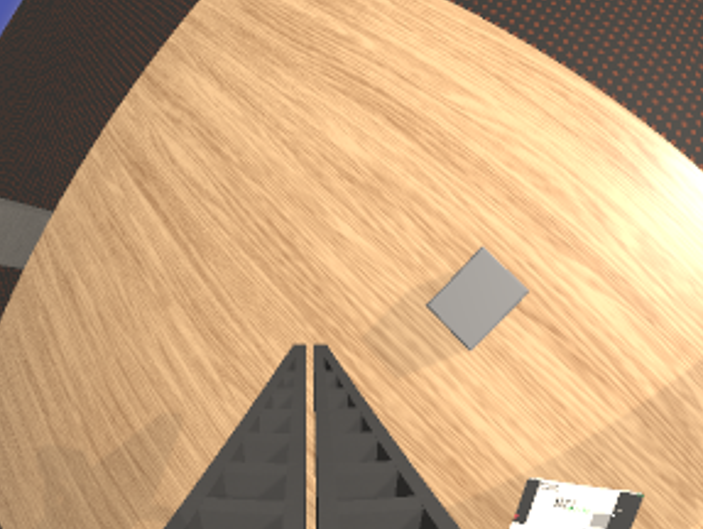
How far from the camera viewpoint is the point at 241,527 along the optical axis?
66 millimetres

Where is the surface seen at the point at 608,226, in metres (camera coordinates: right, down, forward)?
(0.169, -0.021, 0.253)

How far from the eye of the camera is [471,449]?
10.67 inches

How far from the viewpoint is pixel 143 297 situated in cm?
39.3

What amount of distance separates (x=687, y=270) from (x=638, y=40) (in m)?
1.08

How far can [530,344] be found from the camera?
0.872ft

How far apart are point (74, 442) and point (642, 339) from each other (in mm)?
565

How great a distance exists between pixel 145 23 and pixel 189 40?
172.8 cm

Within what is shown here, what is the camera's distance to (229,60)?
389 mm

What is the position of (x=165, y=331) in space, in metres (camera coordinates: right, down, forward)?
(-0.171, 0.065, 0.378)

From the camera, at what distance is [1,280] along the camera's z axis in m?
1.93

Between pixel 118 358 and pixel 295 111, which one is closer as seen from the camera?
pixel 295 111

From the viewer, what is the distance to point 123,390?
15.45 inches

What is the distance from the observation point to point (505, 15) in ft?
3.50

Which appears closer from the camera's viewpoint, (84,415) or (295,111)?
(295,111)

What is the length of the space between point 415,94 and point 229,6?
0.25 m
